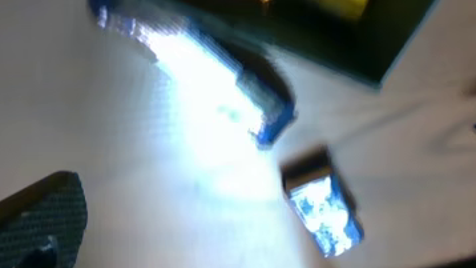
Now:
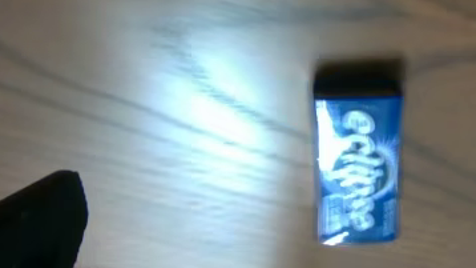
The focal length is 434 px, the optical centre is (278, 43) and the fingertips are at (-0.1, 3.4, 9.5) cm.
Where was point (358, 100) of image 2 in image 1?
[311, 181]
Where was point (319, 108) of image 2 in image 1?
[293, 197]
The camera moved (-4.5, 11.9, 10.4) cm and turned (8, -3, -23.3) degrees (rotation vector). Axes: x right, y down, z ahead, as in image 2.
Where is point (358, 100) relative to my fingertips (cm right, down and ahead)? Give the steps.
Match in image 1: (311, 181)
Lens distortion: small
Corrected for the turn = (311, 181) rotated by (-8, 3, 23.3) degrees = (262, 257)
Disparity in y = 257 - 100 = 157 px
Pixels from centre = 257 - 43 = 214 px
Depth = (focal length * move down - pixels from centre * move ahead) / disparity = (434 * 11.9 - 214 * 10.4) / 157 = (5164.6 - 2225.6) / 157 = 2939 / 157 = 18.7 cm
Right of the camera = (x - centre x) * depth / focal length = (358 - 278) * 18.7 / 434 = 3.4 cm
Down from the camera = (y - centre y) * depth / focal length = (100 - 43) * 18.7 / 434 = 2.5 cm
Offset = (right, down, depth) - fingertips = (3.4, 2.5, 18.7) - (-0.1, 3.4, 9.5) = (3.5, -0.9, 9.2) cm
Would the fingertips close on that exact spot? no
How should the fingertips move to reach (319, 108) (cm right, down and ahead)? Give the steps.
Match in image 1: (293, 197)
Lens distortion: small
Corrected for the turn = (293, 197) rotated by (-8, 3, 23.3) degrees = (238, 265)
Disparity in y = 265 - 108 = 157 px
Pixels from centre = 265 - 43 = 222 px
Depth = (focal length * move down - pixels from centre * move ahead) / disparity = (434 * 11.9 - 222 * 10.4) / 157 = (5164.6 - 2308.8) / 157 = 2855.8 / 157 = 18.2 cm
Right of the camera = (x - centre x) * depth / focal length = (319 - 278) * 18.2 / 434 = 1.7 cm
Down from the camera = (y - centre y) * depth / focal length = (108 - 43) * 18.2 / 434 = 2.7 cm
Offset = (right, down, depth) - fingertips = (1.7, 2.7, 18.2) - (-0.1, 3.4, 9.5) = (1.8, -0.7, 8.7) cm
Would the fingertips close on that exact spot? no
